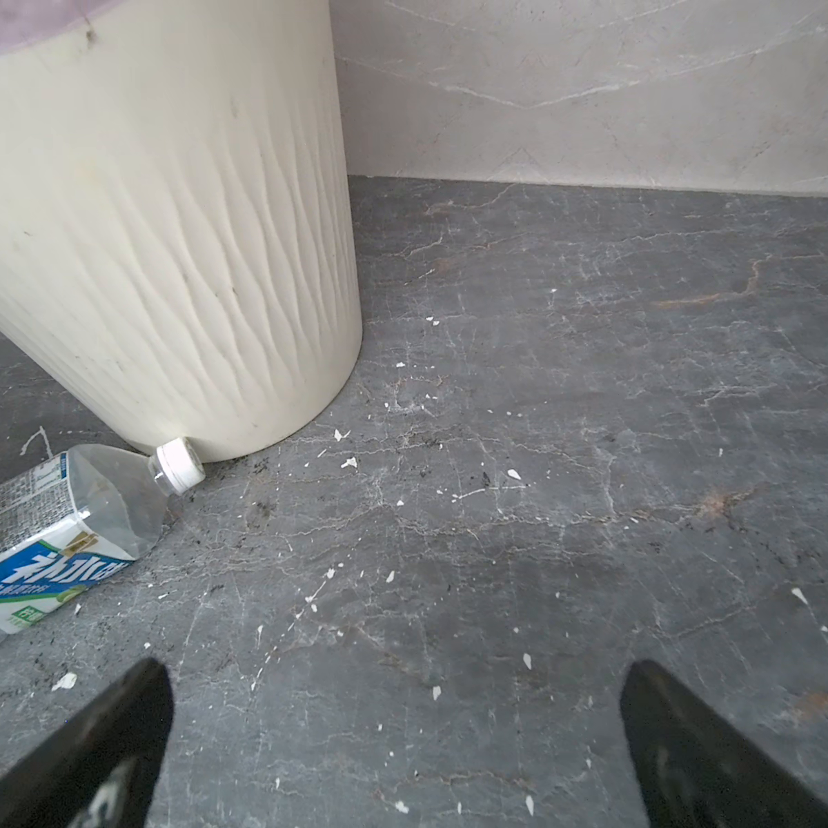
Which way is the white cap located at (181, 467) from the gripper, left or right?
Should be left.

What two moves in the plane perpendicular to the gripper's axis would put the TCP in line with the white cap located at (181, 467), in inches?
Move 5.2 in to the left and 2.8 in down.

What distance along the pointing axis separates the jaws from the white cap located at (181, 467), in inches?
I'd say 7.2 in.

